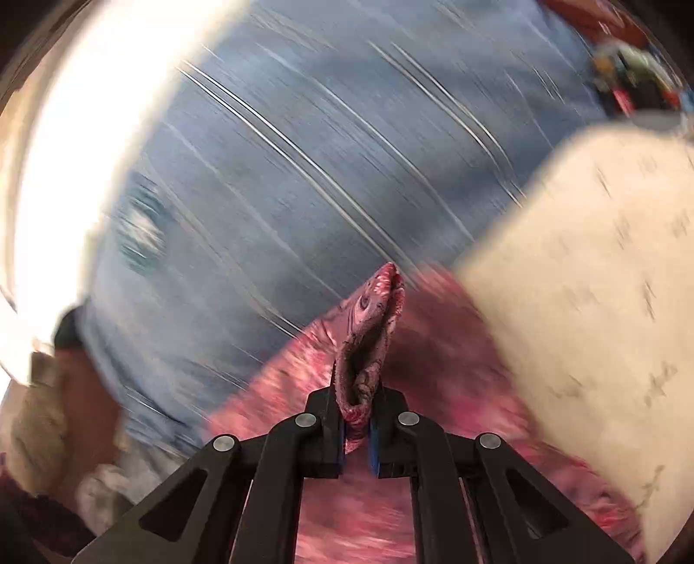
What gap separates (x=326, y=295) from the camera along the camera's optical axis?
0.273 metres

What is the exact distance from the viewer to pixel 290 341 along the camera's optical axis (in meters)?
0.308

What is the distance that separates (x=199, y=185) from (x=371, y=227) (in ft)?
0.619

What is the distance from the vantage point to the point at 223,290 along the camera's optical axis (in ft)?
0.920

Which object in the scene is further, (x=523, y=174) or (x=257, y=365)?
(x=257, y=365)

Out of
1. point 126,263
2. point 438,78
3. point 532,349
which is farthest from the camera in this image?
point 126,263

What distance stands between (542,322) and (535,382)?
4.0 centimetres

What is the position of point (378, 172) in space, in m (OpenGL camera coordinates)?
(0.024, 0.111, -0.221)

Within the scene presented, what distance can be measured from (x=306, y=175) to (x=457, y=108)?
167mm

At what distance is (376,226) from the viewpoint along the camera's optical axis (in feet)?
0.775

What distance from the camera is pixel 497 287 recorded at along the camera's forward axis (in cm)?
17.8

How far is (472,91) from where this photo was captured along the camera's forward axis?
190mm

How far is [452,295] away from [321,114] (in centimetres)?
19.8

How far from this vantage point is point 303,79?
192 millimetres

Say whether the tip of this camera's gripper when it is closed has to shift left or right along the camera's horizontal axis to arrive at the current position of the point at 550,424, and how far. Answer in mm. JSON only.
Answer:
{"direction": "right", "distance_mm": 112}

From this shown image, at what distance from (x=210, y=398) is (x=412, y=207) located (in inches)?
16.02

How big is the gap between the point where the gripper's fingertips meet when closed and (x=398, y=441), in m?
0.060

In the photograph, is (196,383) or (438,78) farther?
(196,383)

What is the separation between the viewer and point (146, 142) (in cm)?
21.5

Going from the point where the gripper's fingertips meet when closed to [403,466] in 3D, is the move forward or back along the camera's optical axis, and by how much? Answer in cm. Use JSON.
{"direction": "back", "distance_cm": 6.6}

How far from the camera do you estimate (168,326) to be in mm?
315

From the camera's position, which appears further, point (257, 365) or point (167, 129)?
point (257, 365)

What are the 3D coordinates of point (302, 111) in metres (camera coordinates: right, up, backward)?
(-0.047, 0.174, -0.204)

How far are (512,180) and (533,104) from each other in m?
0.103

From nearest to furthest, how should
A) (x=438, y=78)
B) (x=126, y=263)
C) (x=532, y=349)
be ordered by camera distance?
(x=532, y=349) → (x=438, y=78) → (x=126, y=263)

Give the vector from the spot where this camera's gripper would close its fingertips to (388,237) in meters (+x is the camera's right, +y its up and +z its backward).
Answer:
(0.033, 0.089, -0.111)

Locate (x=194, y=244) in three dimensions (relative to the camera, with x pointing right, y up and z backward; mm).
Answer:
(-178, 57, -260)
